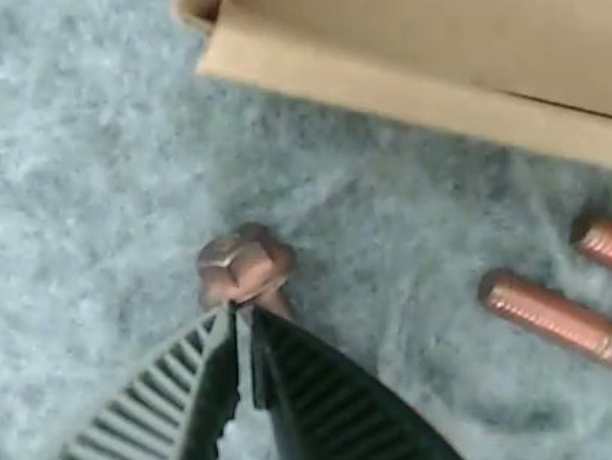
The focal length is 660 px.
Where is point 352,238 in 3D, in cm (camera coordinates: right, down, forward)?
(1.0, 0.2, 14.4)

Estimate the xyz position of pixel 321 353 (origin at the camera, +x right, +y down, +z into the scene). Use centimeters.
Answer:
(0.3, 2.2, 11.5)

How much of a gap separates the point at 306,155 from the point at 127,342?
0.06 meters

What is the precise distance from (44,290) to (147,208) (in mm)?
30

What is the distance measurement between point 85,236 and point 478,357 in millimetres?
94

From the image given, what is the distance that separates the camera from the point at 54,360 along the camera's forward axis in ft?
0.48

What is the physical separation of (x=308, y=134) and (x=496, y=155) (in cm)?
4.0

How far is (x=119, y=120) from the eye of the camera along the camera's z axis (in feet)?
0.44

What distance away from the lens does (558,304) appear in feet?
0.47

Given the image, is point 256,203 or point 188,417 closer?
point 188,417

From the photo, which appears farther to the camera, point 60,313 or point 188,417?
point 60,313

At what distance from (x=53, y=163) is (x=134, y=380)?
53 mm

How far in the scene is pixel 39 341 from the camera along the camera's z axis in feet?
0.48

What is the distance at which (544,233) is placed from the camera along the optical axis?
14.6 centimetres

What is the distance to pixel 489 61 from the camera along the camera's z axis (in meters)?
0.14

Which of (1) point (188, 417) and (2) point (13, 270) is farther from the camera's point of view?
(2) point (13, 270)

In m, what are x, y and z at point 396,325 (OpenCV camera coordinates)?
(0.021, 0.022, 0.151)

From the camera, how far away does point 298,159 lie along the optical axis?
0.14 meters

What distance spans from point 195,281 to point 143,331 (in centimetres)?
1.7

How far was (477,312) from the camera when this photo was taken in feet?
0.50

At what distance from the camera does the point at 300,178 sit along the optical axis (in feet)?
0.46
